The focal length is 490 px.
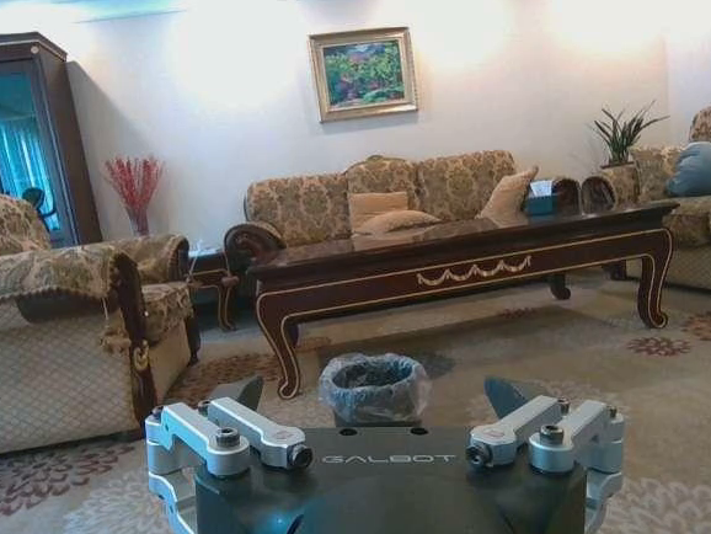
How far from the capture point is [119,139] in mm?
3653

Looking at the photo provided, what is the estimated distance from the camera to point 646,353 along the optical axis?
1.759m

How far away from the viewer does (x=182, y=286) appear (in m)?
2.178

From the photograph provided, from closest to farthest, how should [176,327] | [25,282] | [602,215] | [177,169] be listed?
[25,282] → [602,215] → [176,327] → [177,169]

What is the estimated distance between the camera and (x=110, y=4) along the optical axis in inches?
140.20

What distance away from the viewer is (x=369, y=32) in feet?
12.471

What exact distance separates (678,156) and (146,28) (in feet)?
12.069

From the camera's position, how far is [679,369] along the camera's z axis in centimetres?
157.7

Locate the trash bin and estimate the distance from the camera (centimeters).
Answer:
(374,388), 109.5 centimeters

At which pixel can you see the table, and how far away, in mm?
(469, 268), 1865 mm

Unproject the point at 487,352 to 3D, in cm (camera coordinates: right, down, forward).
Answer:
(55.0, 35.6, 201.8)

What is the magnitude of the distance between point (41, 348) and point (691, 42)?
486.1cm

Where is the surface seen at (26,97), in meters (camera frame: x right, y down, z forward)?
(-2.206, -1.135, 3.204)

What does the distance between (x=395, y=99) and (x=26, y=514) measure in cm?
352.1

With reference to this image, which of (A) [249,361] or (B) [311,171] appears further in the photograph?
(B) [311,171]

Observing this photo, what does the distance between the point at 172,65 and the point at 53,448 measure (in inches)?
117.24

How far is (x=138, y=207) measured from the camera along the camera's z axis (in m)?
3.560

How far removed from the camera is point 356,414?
1.102 metres

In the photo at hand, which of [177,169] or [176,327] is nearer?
[176,327]
